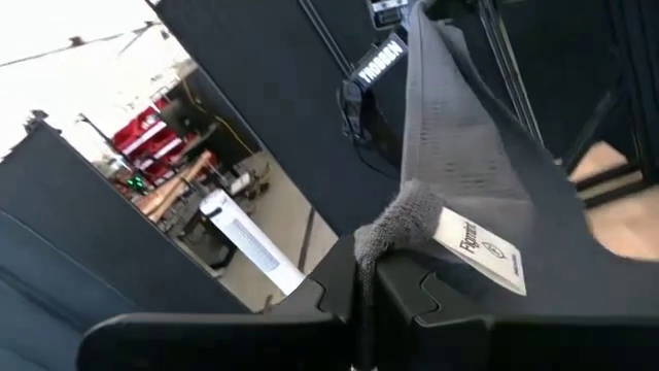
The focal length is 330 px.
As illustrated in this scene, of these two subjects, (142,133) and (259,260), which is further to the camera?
(142,133)

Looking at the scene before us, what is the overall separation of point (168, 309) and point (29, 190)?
1.00 m

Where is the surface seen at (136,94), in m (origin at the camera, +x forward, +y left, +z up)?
(3.535, 2.093, 1.009)

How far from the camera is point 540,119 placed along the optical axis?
1.30m

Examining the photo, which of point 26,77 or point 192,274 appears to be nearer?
point 192,274

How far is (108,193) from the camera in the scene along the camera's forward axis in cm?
171.8

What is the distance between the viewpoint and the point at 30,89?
9.919 ft

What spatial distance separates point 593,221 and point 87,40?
4.19 metres

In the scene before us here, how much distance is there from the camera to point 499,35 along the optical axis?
115.9 centimetres

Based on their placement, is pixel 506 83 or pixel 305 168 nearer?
pixel 506 83

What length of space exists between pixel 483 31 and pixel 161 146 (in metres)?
3.52

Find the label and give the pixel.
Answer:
(481,250)

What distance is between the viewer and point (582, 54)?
1156 millimetres

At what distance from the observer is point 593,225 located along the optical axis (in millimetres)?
633

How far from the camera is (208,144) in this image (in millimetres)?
4005

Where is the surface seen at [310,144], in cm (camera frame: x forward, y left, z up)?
(152.0, 9.9, 20.0)

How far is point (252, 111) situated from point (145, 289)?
53.57 inches

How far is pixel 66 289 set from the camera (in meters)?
2.04
